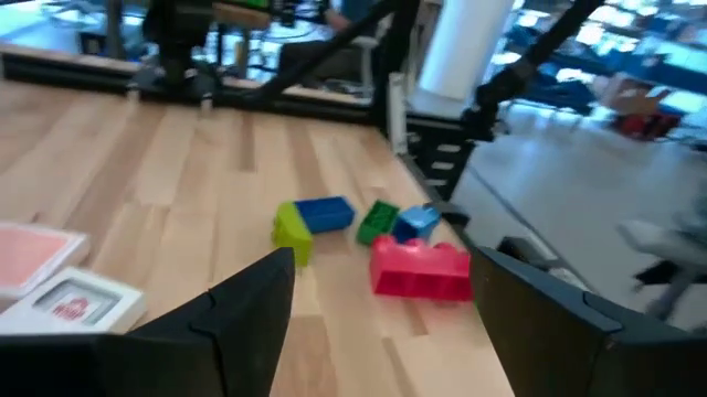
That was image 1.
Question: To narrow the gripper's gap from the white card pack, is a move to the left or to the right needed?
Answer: left

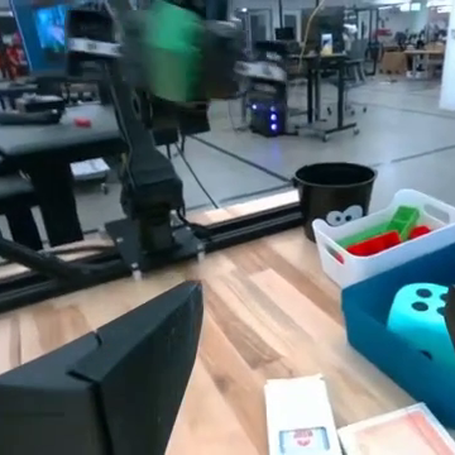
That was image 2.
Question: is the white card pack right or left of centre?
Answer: right

